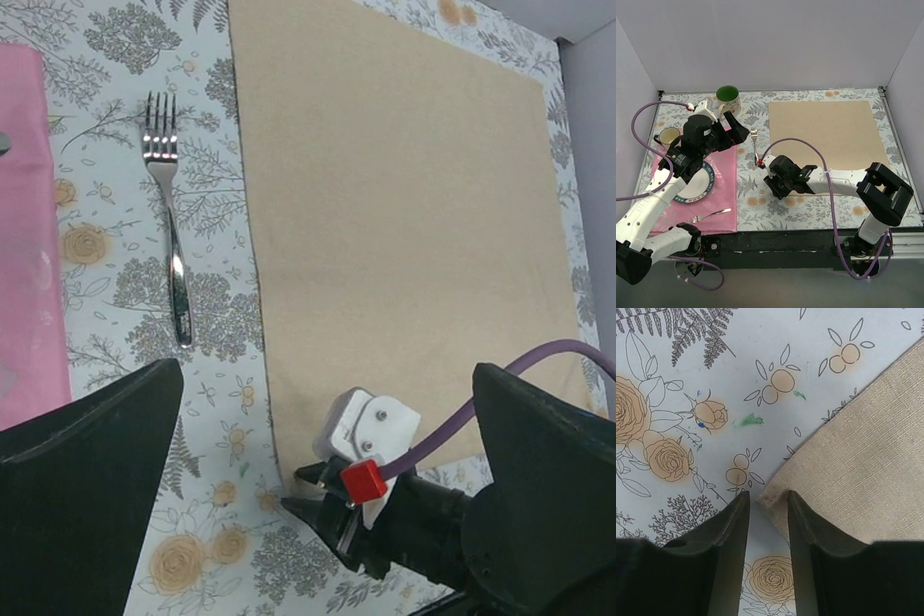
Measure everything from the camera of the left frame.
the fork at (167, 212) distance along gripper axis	23 cm
